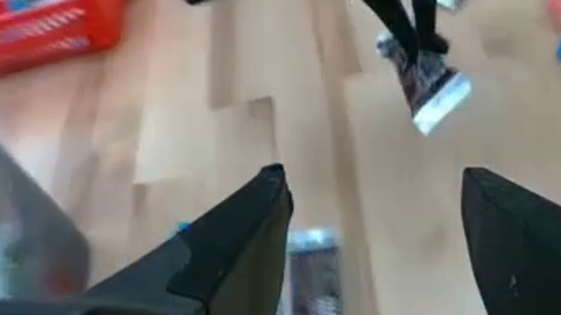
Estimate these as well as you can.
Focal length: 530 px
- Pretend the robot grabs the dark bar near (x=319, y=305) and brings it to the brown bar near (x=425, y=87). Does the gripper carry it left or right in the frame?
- Right.
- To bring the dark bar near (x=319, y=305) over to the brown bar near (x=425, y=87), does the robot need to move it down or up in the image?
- Up.
